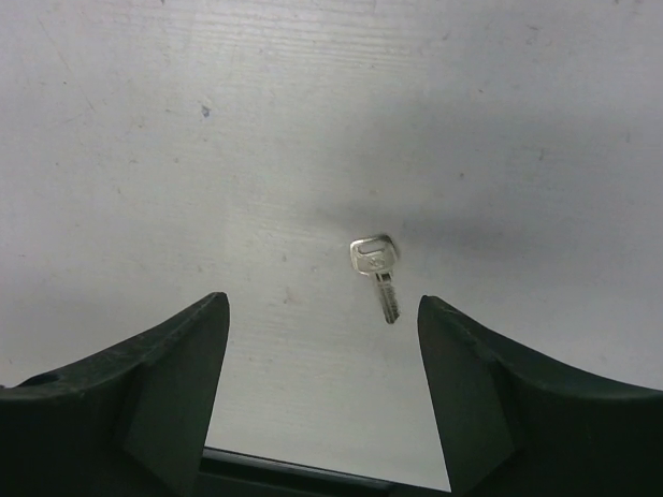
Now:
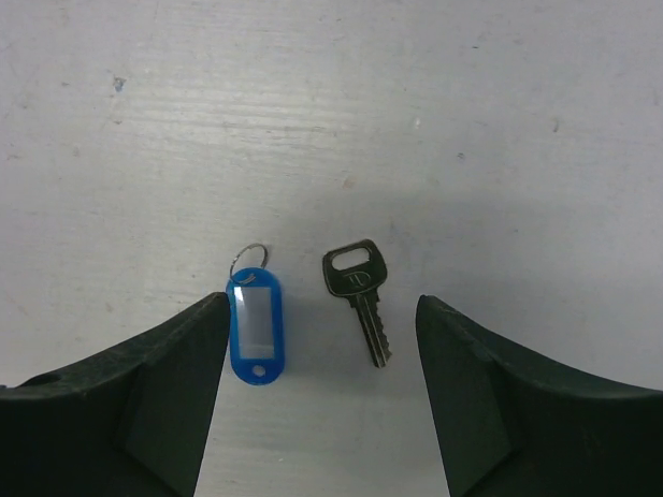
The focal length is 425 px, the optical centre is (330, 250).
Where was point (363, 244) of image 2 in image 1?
[382, 237]
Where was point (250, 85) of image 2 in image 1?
[301, 117]
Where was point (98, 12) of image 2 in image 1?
[187, 59]
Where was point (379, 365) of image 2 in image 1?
[389, 322]
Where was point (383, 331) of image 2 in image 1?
[394, 297]
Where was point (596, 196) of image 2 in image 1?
[567, 211]
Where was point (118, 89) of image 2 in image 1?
[203, 118]
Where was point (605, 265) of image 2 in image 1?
[568, 262]
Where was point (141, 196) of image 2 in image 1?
[221, 196]
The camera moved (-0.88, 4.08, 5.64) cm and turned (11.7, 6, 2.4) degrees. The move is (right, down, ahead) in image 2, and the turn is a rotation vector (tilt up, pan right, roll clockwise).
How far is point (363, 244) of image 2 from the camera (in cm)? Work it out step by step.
In image 1: (382, 237)
Lens distortion: small
With the camera's turn undone = (382, 237) rotated by (-11.7, -6, -2.4) degrees = (339, 323)
Parallax in y = 323 − 244 = 79 px
Pixels from centre = 323 − 250 = 73 px
Depth = (focal length × move down − pixels from centre × move ahead) / parallax = (425 × 4.08 − 73 × 5.64) / 79 = (1734 − 411.72) / 79 = 1322.28 / 79 = 16.7 cm
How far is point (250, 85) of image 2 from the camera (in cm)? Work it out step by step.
In image 1: (301, 117)
Lens distortion: small
With the camera's turn undone = (301, 117) rotated by (-11.7, -6, -2.4) degrees = (254, 209)
Parallax in y = 209 − 85 = 124 px
Pixels from centre = 209 − 250 = -41 px
Depth = (focal length × move down − pixels from centre × move ahead) / parallax = (425 × 4.08 − (-41) × 5.64) / 124 = (1734 − (-231.24)) / 124 = 1965.24 / 124 = 15.8 cm
